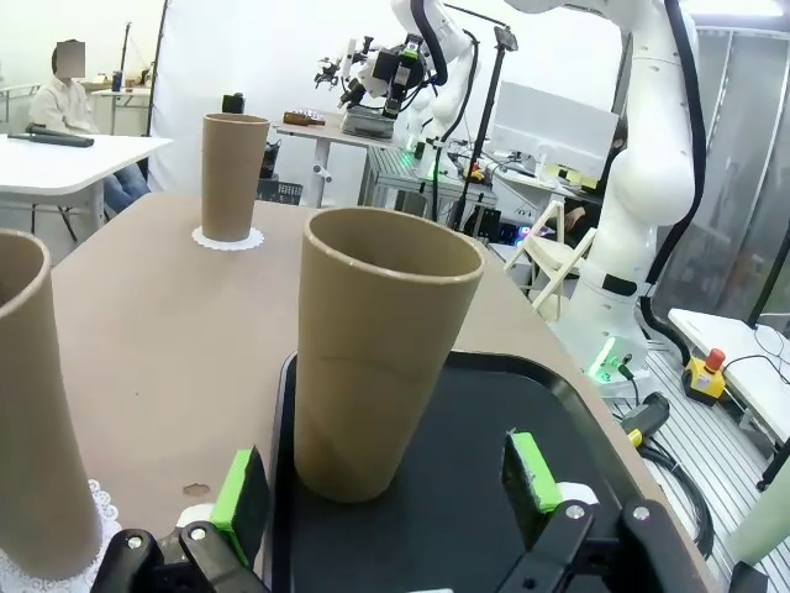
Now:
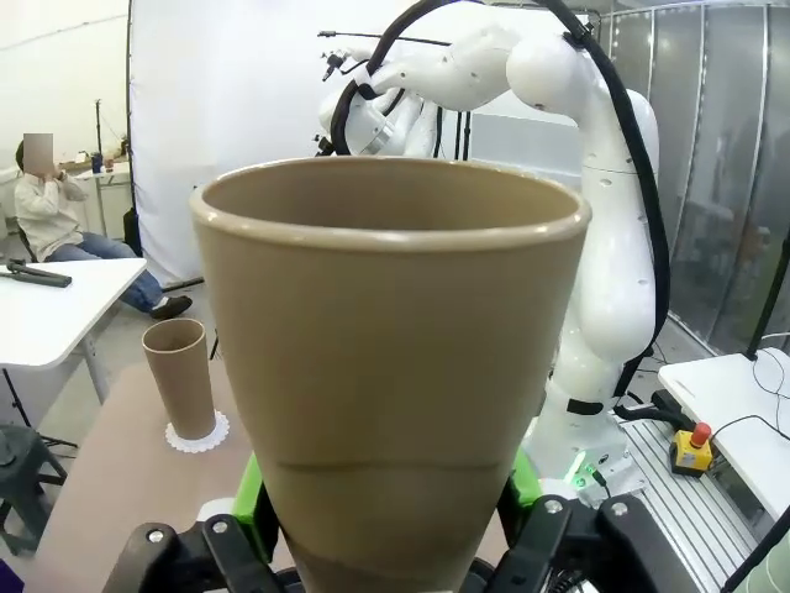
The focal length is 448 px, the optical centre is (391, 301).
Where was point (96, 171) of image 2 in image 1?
[116, 89]
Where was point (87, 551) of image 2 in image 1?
[76, 309]
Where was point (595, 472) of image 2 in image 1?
[621, 366]
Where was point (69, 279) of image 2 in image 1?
[91, 141]
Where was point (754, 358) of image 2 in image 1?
[755, 328]
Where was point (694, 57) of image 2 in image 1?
[716, 78]
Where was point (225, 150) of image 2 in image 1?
[248, 87]
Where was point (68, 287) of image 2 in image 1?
[89, 147]
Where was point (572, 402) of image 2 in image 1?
[608, 278]
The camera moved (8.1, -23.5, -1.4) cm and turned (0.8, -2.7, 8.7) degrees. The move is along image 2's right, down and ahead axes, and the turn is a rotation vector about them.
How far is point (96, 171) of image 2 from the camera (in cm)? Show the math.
Same point in image 1: (116, 89)
Lens distortion: too large to triangulate
Depth ≈ 277.2 cm
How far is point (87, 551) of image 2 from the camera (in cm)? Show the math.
Same point in image 1: (76, 309)
Lens distortion: too large to triangulate
Depth ≈ 37.6 cm
